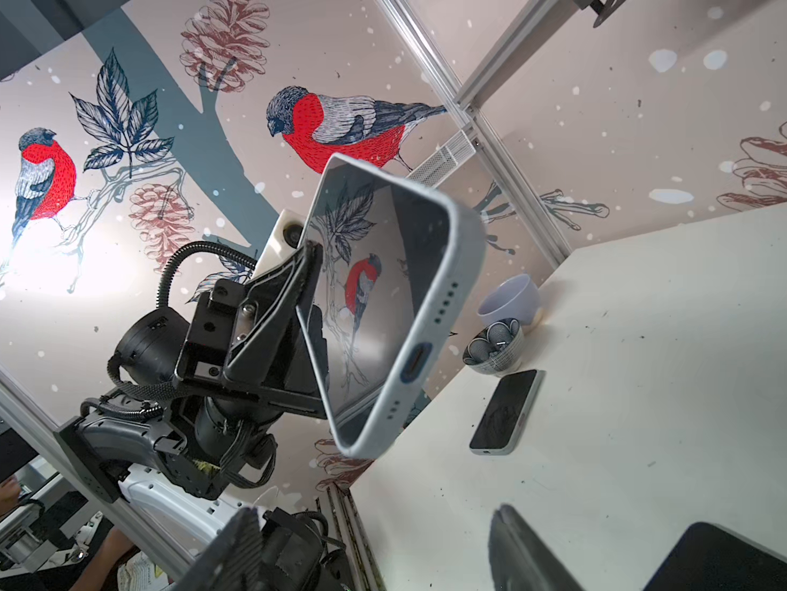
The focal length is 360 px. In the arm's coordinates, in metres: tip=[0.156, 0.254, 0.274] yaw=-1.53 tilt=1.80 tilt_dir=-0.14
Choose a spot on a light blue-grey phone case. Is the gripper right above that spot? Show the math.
Light blue-grey phone case: at (425, 344)
Going straight down, the gripper lands: below the picture
Gap right in the picture ≈ 0.038 m
Gap up in the picture ≈ -0.001 m
Picture right, in the arm's axes = (cos(yaw), sin(yaw)) = (cos(-1.53), sin(-1.53)) = (0.041, -0.999)
Picture up, in the arm's axes = (-sin(yaw), cos(yaw)) = (0.999, 0.041)
Move = gap right × picture right + gap up × picture up = 0.038 × (0.041, -0.999) + (-0.001) × (0.999, 0.041) = (0.001, -0.038) m
Target = tip + move = (0.156, 0.254) + (0.001, -0.038) = (0.157, 0.216) m
Length of the move = √(0.001² + (-0.038)²) = 0.038 m
Lined up (within 0.02 m)? 0.038 ≥ 0.02, so no
